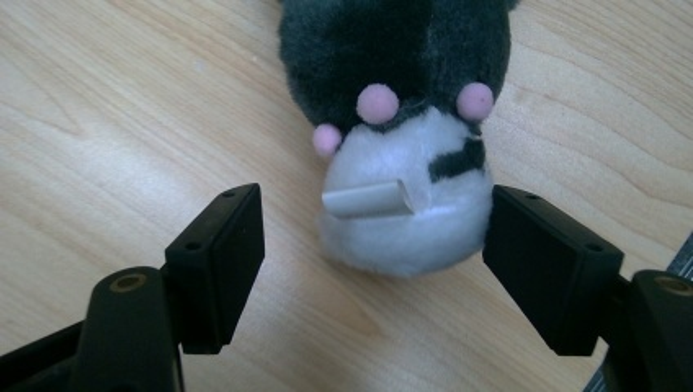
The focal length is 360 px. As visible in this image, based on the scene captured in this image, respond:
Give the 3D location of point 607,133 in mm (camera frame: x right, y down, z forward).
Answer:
(104, -25, 140)

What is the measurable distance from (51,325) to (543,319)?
0.576ft

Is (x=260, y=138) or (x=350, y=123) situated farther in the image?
(x=260, y=138)

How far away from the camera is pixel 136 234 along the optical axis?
5.53 inches

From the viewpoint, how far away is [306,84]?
101mm

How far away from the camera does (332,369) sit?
144 mm

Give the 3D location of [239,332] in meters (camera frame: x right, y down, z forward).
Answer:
(-0.043, 0.055, 0.143)

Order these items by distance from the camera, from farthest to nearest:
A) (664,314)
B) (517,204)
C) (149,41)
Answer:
(149,41) → (517,204) → (664,314)

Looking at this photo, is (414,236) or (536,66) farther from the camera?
(536,66)

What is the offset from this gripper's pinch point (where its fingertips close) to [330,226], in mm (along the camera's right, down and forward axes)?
(-13, 2, -9)

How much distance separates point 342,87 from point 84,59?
0.11 meters

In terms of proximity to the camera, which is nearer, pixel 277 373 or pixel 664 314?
pixel 664 314

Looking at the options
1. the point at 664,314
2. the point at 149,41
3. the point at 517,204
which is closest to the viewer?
the point at 664,314

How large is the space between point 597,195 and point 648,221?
23 mm

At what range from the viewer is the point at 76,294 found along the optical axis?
0.14 m

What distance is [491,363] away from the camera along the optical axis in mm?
145

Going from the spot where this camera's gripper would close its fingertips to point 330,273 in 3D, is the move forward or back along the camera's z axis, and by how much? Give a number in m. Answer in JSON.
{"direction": "forward", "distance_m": 0.030}

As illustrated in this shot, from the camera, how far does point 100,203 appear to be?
5.50 inches

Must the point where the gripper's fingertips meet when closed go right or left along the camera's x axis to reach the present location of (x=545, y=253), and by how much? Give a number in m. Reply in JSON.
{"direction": "right", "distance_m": 0.033}

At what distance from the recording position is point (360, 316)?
0.470 ft

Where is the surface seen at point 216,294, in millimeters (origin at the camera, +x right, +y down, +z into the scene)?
(-26, 20, 70)

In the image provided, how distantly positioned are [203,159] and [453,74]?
9.8 cm

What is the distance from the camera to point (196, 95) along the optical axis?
138mm

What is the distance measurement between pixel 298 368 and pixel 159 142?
10.6 centimetres

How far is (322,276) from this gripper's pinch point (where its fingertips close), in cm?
4.4

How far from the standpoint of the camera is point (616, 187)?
0.463 feet

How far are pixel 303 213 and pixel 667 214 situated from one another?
146mm
